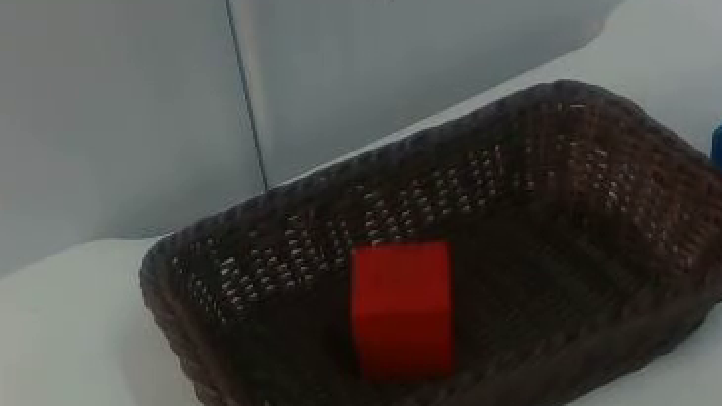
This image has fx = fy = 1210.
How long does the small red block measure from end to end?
~7.0 cm
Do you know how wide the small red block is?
~4.8 cm
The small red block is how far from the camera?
~59.9 cm
